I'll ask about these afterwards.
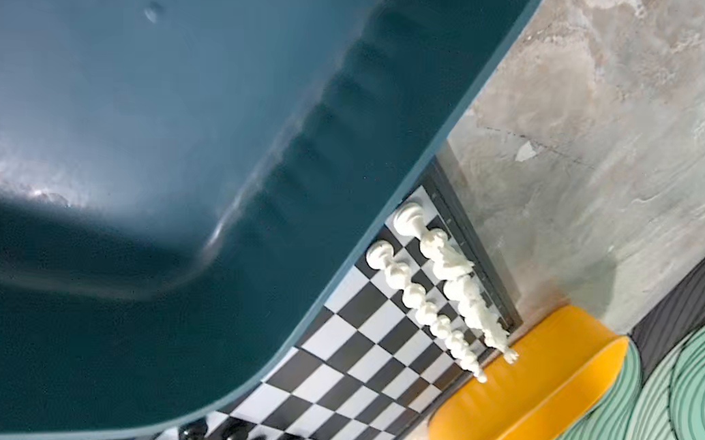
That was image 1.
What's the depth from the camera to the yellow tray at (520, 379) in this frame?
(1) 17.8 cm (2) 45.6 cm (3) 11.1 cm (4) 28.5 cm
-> 2
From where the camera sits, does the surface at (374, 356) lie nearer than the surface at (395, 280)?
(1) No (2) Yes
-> 1
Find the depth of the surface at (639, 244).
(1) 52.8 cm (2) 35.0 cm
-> 1
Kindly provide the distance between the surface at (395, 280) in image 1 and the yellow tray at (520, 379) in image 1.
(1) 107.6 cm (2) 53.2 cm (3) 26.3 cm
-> 3
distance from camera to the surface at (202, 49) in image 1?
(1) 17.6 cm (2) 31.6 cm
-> 1
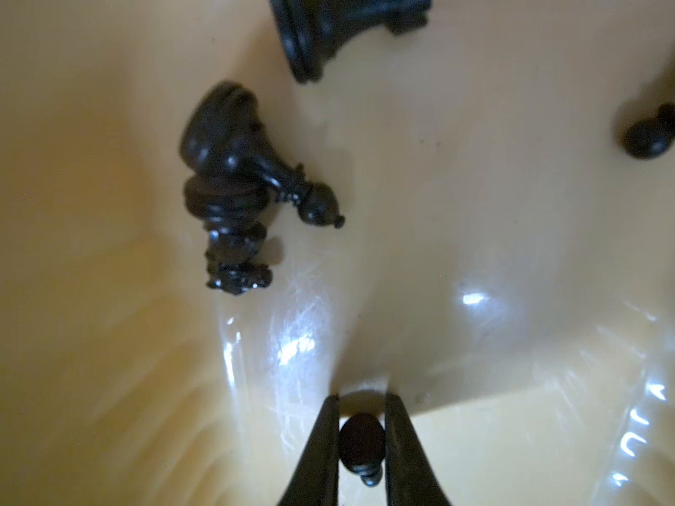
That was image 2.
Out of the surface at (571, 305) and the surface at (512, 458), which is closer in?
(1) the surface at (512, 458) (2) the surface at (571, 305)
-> 2
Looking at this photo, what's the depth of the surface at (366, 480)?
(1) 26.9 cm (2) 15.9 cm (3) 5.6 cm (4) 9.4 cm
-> 4
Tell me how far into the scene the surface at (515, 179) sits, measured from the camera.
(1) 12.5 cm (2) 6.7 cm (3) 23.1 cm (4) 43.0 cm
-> 2
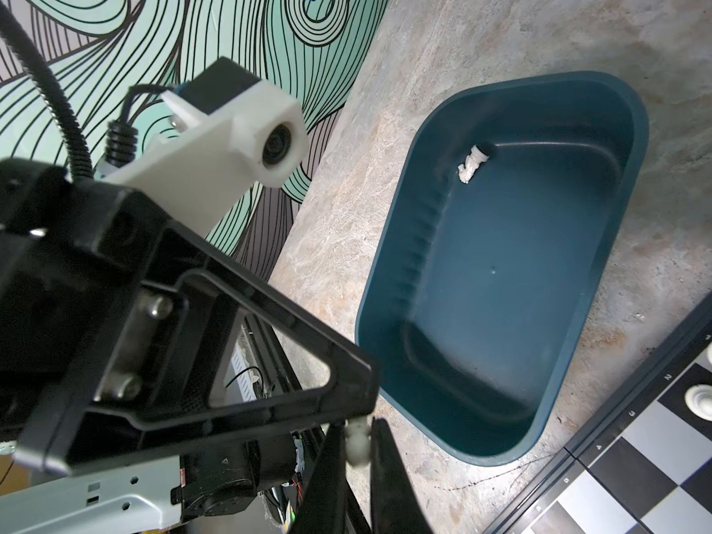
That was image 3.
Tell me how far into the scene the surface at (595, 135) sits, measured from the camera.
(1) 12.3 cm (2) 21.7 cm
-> 2
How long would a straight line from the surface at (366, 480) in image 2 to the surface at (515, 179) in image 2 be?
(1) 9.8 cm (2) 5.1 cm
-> 1
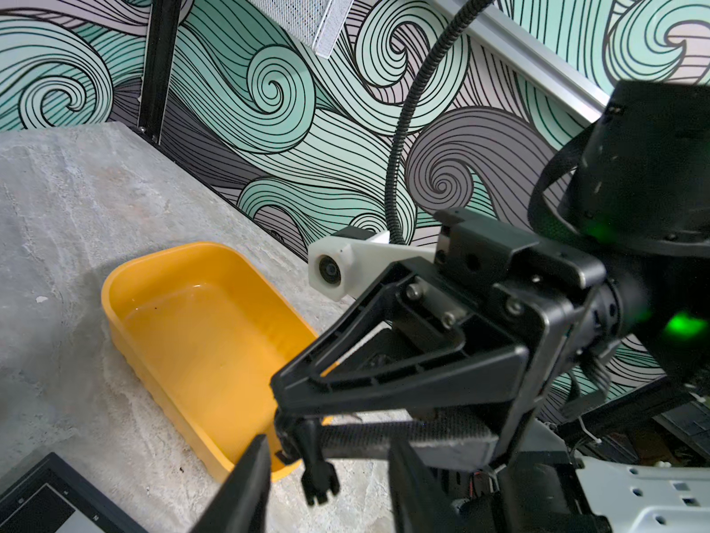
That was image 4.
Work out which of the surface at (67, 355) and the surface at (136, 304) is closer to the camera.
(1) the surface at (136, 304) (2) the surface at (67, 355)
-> 2
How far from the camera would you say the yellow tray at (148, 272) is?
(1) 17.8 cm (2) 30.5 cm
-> 2
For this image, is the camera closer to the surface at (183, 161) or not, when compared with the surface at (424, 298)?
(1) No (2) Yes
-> 1
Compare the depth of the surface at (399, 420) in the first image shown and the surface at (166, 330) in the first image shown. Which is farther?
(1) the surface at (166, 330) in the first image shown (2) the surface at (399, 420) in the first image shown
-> 2
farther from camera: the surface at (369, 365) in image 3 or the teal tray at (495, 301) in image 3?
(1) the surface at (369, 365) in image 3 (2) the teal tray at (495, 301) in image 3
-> 2
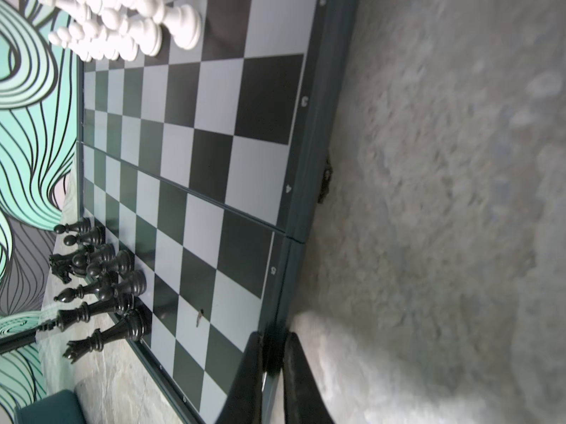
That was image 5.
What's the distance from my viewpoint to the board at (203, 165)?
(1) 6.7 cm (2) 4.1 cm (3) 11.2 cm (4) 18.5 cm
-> 3
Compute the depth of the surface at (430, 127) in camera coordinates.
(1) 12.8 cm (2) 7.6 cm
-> 2
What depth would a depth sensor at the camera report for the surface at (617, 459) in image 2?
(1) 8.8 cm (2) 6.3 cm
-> 1
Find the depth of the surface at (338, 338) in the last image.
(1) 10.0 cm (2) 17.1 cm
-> 1
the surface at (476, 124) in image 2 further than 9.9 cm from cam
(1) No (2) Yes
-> 1
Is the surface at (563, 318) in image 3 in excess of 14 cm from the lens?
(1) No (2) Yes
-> 2
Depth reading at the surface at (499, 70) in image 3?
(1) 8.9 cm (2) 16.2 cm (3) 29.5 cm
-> 3
